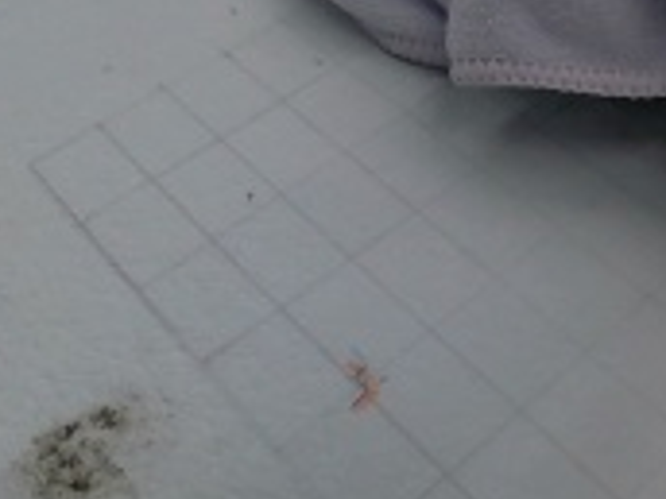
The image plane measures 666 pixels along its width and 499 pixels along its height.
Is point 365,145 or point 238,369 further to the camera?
point 365,145

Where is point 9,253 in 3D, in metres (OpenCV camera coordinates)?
(-0.071, 0.001, 0.180)

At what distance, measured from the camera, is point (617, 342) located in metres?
0.17

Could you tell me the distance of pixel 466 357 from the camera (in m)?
0.17

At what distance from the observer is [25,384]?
161 mm

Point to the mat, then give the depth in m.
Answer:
(79, 454), 0.152 m

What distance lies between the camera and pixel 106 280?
0.579 ft

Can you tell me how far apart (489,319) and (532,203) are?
0.108ft

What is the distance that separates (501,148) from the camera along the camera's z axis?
20.0cm

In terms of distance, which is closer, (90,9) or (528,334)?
(528,334)

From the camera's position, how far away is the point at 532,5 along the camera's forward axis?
0.605 ft

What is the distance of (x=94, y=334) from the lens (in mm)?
168

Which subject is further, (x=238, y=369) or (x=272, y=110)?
(x=272, y=110)

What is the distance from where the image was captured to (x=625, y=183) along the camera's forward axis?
0.19m

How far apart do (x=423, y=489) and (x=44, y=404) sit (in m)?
0.07

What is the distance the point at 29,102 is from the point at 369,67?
8.7 centimetres

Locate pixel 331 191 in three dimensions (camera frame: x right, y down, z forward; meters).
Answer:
(-0.001, -0.013, 0.192)

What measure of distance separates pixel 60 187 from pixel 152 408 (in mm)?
63
